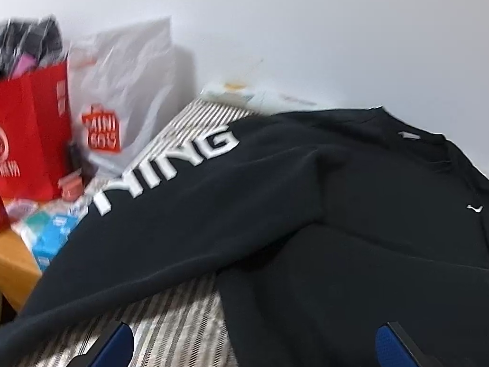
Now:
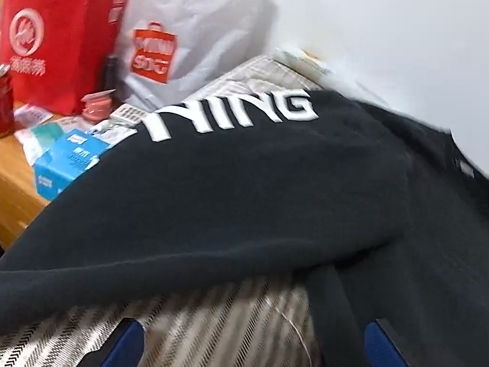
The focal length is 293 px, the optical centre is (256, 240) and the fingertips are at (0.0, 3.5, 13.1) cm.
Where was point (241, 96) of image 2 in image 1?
[168, 152]
